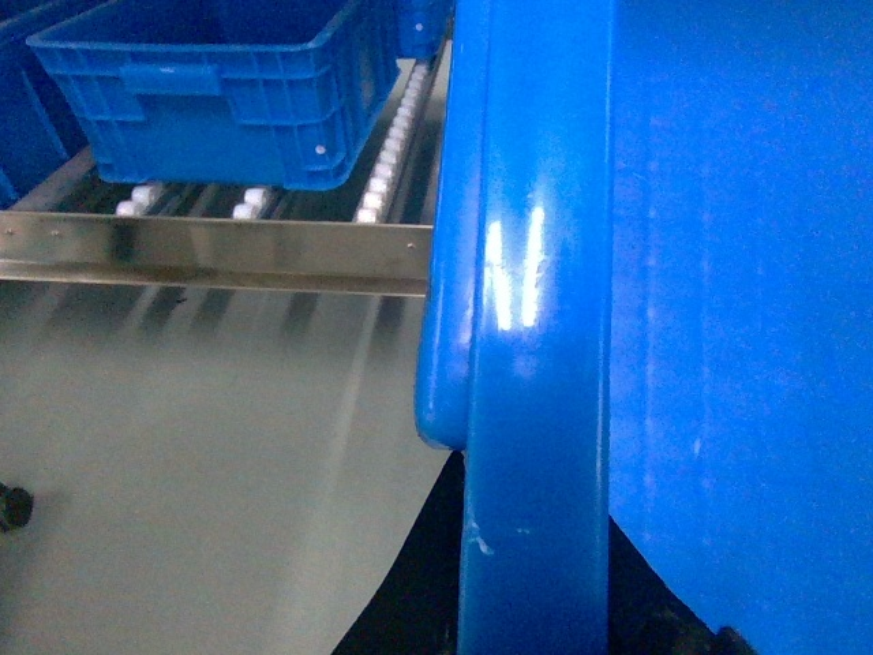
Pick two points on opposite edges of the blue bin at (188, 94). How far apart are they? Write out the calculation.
True size ≈ 41.5 cm
Edges: (67, 94), (388, 94)
Apparent size = 388 - 67 = 321 px
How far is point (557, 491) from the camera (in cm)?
6.3
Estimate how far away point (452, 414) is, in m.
0.067
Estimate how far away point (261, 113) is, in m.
0.617
